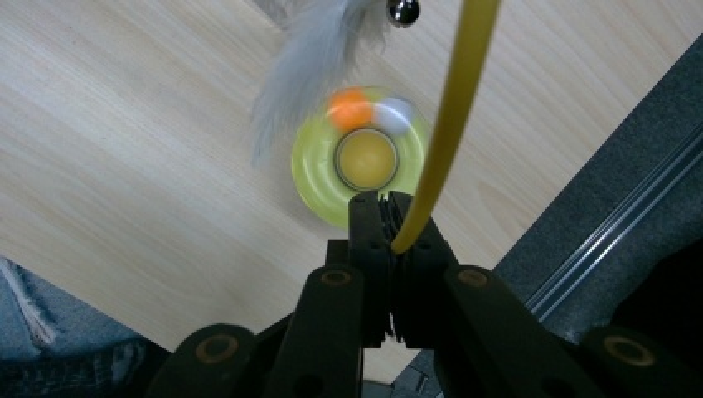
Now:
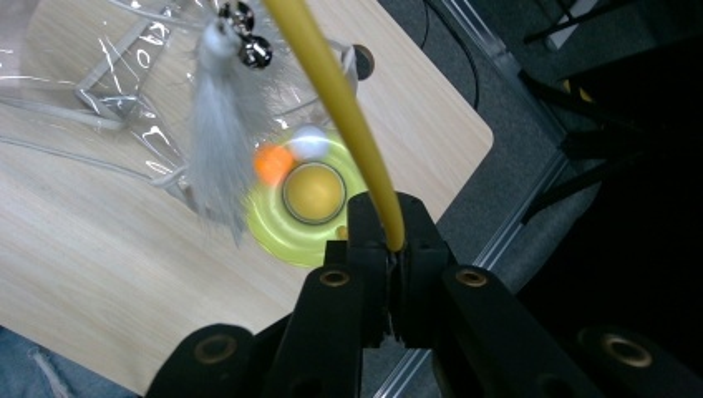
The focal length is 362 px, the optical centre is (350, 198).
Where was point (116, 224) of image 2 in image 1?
[61, 33]
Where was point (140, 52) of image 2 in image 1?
out of view
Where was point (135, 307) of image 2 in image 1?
[114, 191]
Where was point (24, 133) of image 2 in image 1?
out of view
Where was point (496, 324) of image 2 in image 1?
on the gripper
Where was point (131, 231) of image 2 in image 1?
[90, 47]
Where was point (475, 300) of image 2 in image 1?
on the gripper
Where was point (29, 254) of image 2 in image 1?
out of view
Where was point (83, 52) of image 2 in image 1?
out of view
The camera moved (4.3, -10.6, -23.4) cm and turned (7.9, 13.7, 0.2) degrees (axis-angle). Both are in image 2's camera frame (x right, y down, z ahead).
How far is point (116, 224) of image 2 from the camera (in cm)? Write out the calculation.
In image 1: (61, 33)
Lens distortion: small
Without the rotation = (61, 33) rotated by (-7.9, -13.7, -0.2) degrees = (-92, 57)
Parallax in x = -92 − 116 = -208 px
Pixels from centre = -92 − 350 = -442 px
Depth = (focal length × move right − pixels from centre × move ahead) / parallax = (362 × 4.3 − (-442) × (-23.4)) / (-208) = (1556.6 − 10342.8) / (-208) = -8786.2 / (-208) = 42.2 cm
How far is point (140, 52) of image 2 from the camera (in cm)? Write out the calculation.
In image 1: out of view, so can't triangulate
Depth ≈ 41.3 cm
